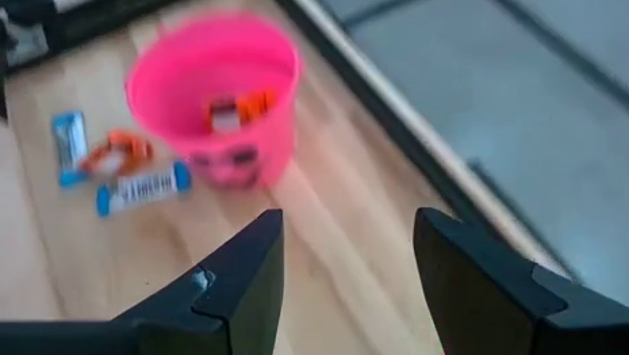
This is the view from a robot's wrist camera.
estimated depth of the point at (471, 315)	8.0 centimeters
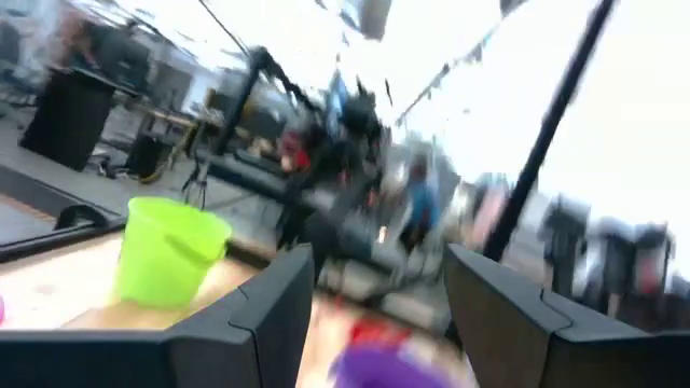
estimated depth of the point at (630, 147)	205.4 centimeters
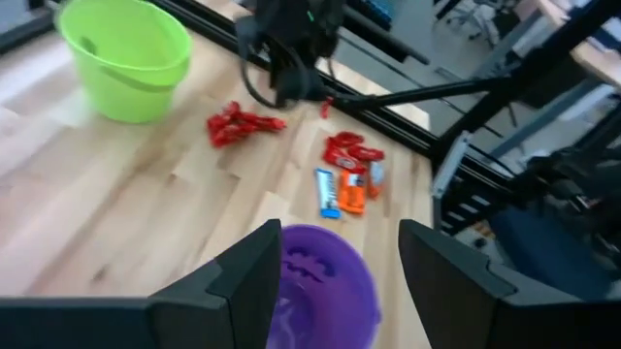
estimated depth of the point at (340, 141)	60.7 centimeters
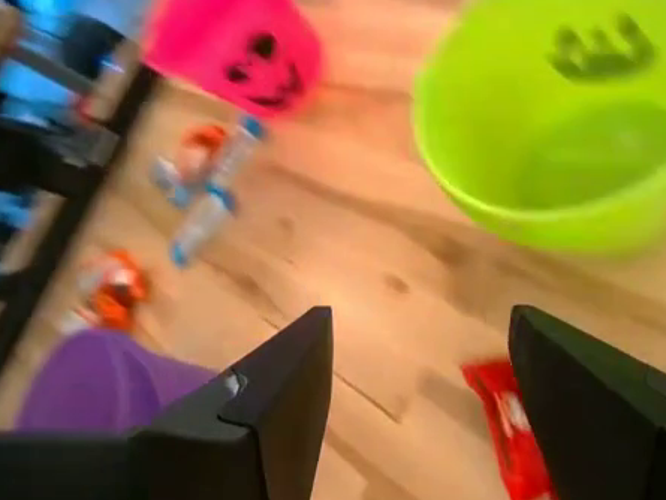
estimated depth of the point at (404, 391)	30.5 centimeters
